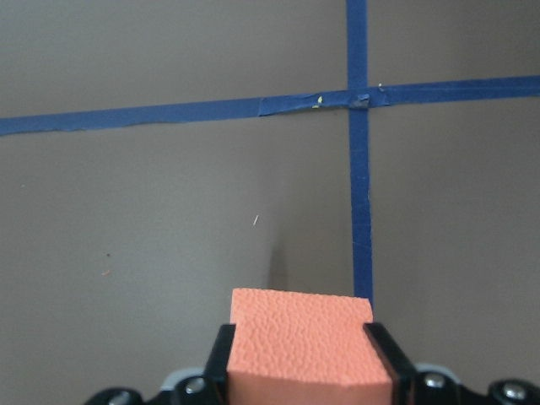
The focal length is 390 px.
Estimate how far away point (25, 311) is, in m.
0.23
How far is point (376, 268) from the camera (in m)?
0.21
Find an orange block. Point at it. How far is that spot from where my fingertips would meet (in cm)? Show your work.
Where the fingertips would meet: at (300, 344), depth: about 16.0 cm
Orange block: at (302, 350), depth: about 13.5 cm
Ahead = object depth - fingertip depth = 13.5 - 16.0 = -2.5 cm
Right of the fingertips: about -0.1 cm
Down from the fingertips: about -0.7 cm
Straight-line distance = sqrt(ahead^2 + right^2 + down^2) = sqrt((-2.5)^2 + (-0.1)^2 + (-0.7)^2) = 2.6 cm
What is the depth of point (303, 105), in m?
0.20
